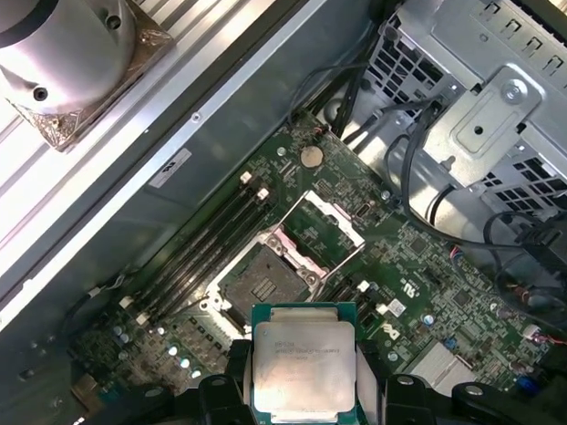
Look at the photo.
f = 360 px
What is the distance between the camera and the spot at (260, 394)?
A) 28.2 centimetres B) 15.1 centimetres
B) 15.1 centimetres
Tell me how far into the scene the spot at (108, 86) sits, measured from the camera.
A) 34.2 centimetres B) 19.7 centimetres
A) 34.2 centimetres
depth from camera for the spot at (288, 5)
A) 10.4 centimetres B) 18.1 centimetres
B) 18.1 centimetres
